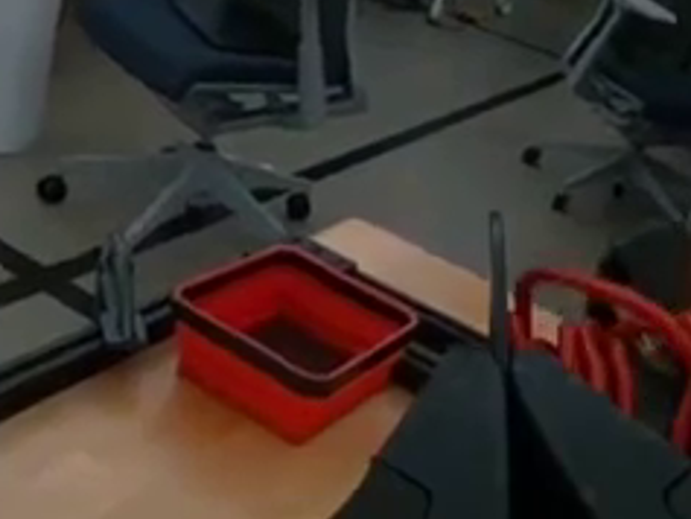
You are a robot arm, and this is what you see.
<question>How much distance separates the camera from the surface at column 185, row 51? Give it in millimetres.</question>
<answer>1984 mm</answer>
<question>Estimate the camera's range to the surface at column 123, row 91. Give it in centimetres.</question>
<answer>306.7 cm</answer>
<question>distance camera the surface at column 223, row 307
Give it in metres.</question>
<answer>0.585 m</answer>
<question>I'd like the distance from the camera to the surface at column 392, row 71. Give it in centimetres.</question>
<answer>390.6 cm</answer>
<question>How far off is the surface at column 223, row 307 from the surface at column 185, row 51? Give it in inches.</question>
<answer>58.9 in</answer>
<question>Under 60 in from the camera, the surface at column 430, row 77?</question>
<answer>No</answer>
